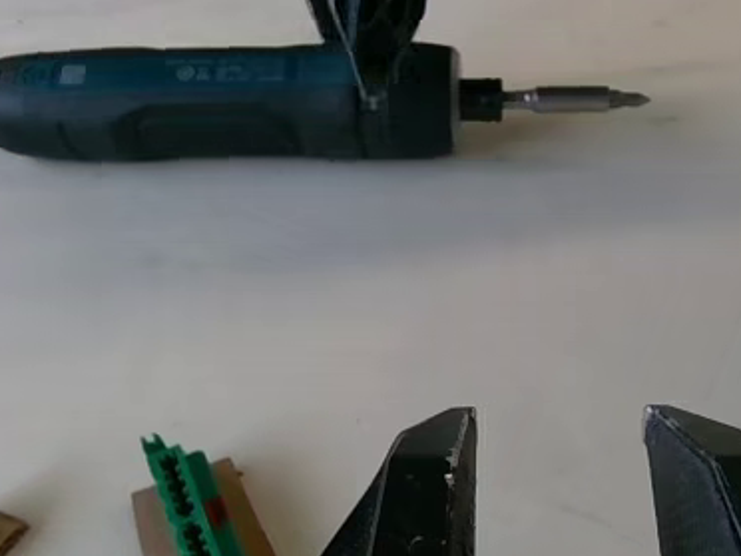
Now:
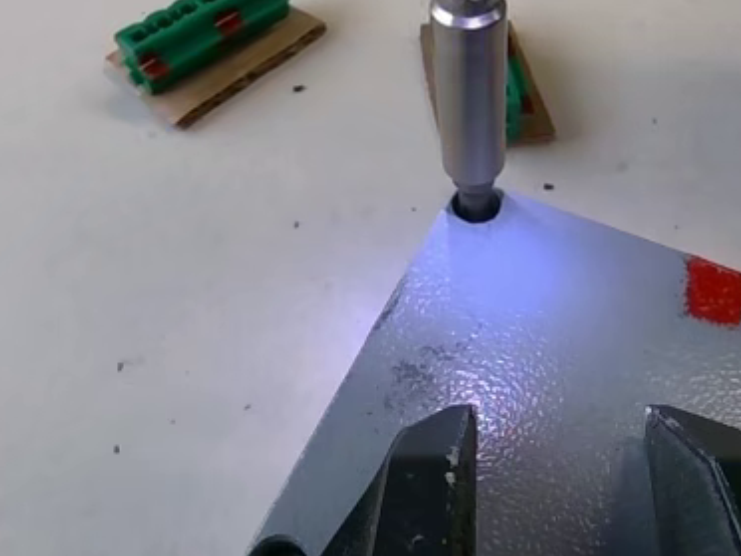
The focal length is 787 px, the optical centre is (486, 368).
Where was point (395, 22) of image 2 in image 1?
[104, 496]
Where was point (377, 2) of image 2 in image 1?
[86, 474]
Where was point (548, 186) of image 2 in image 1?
out of view
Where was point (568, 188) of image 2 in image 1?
out of view
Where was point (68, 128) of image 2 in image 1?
out of view
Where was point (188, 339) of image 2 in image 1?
out of view
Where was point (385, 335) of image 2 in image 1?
out of view
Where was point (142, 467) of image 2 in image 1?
out of view
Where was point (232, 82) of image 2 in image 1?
out of view
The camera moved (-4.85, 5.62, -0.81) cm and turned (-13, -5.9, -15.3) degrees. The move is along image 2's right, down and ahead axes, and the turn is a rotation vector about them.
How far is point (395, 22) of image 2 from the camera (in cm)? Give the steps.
Same point in image 1: (104, 496)
Lens distortion: small
Without the rotation = (104, 496) rotated by (13, 5.9, 15.3) degrees = (202, 226)
Parallax in y = 226 - 22 = 204 px
Pixels from centre = 226 - 368 = -142 px
Depth = (focal length * move down - pixels from centre * move ahead) / parallax = (787 * 5.62 - (-142) * (-0.81)) / 204 = (4422.94 - 115.02) / 204 = 4307.92 / 204 = 21.1 cm
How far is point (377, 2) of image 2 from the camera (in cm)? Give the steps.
Same point in image 1: (86, 474)
Lens distortion: small
Without the rotation = (86, 474) rotated by (13, 5.9, 15.3) degrees = (190, 201)
Parallax in y = 201 - 2 = 199 px
Pixels from centre = 201 - 368 = -167 px
Depth = (focal length * move down - pixels from centre * move ahead) / parallax = (787 * 5.62 - (-167) * (-0.81)) / 199 = (4422.94 - 135.27) / 199 = 4287.67 / 199 = 21.5 cm
